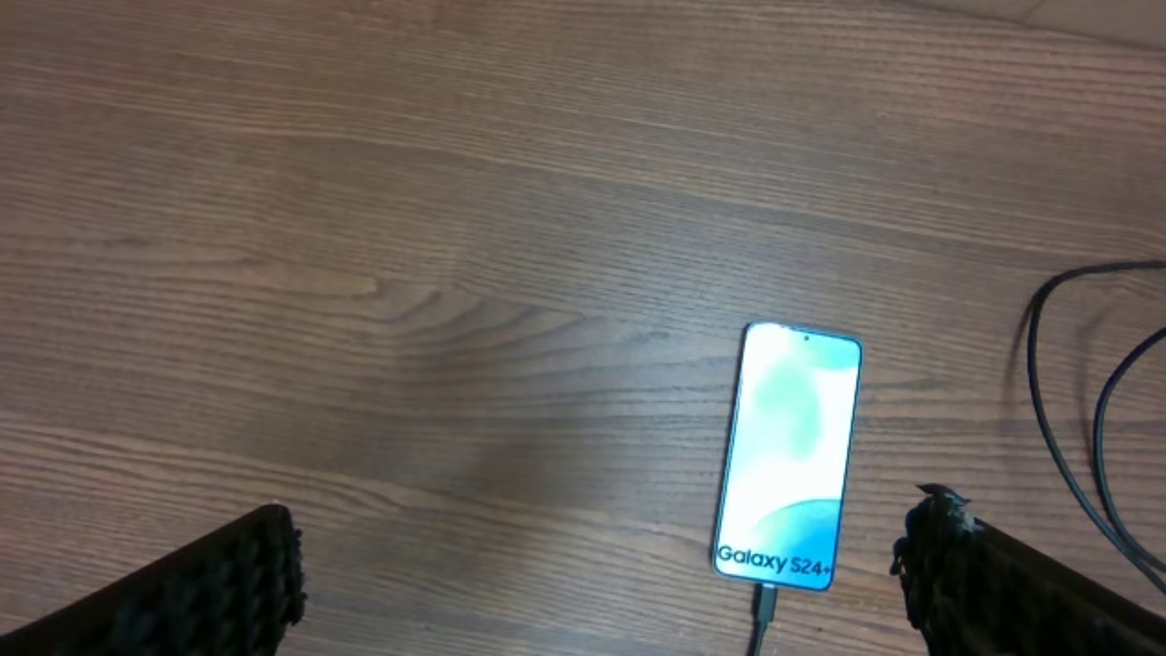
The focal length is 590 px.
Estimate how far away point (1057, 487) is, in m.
0.379
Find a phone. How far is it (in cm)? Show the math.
Pixel: (784, 491)
Endpoints: (770, 584), (806, 328)
Size in the image = √((806 − 770)² + (584 − 328)²) = 259 px
Physical size ≈ 15.9 cm
Distance from the camera = focal length × physical size / size in the image = 590 × 15.9 / 259 = 36.2 cm
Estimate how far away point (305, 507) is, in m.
0.360
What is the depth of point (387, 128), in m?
0.384
